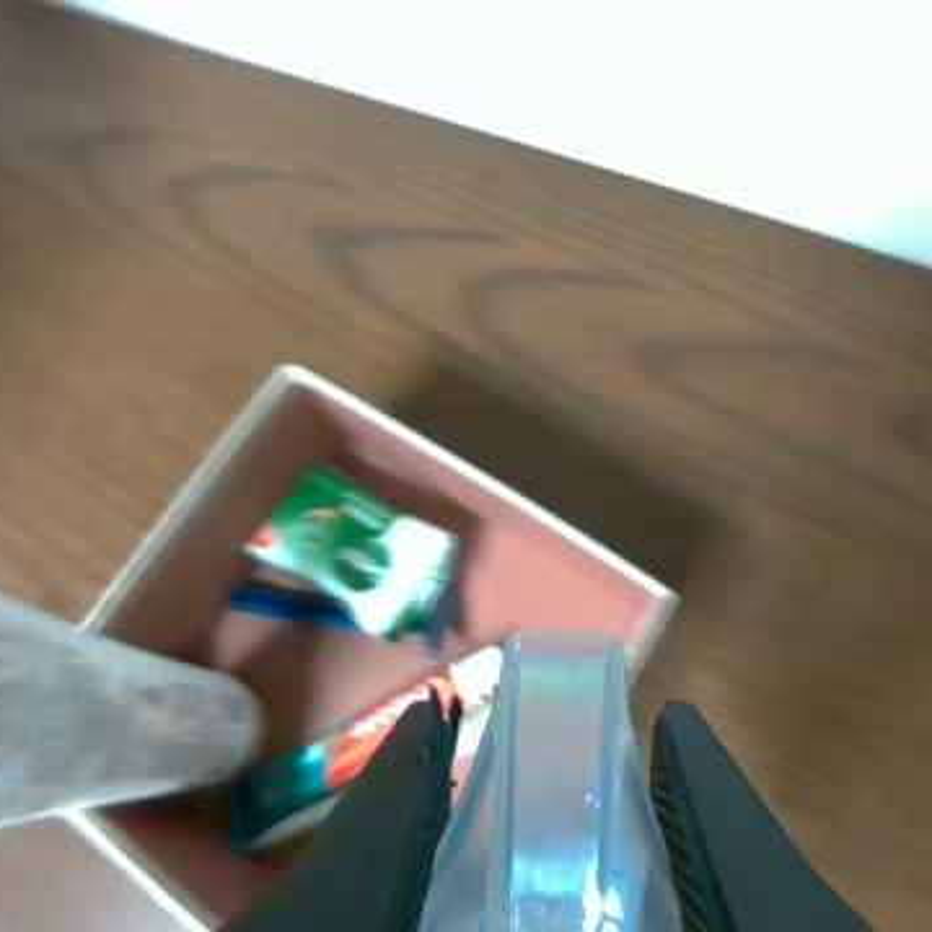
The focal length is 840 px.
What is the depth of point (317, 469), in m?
0.419
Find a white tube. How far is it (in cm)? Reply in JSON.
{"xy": [19, 721], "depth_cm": 24.7}
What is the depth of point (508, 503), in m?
0.373
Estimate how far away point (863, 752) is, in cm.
37.7
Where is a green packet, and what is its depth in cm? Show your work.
Position in the image: (335, 539)
Edges: (278, 510), (438, 600)
Apparent size = √((438 − 278)² + (600 − 510)²) = 184 px
True size ≈ 9.1 cm
Depth = focal length × true size ÷ apparent size = 840 × 9.1 ÷ 184 = 41.5 cm
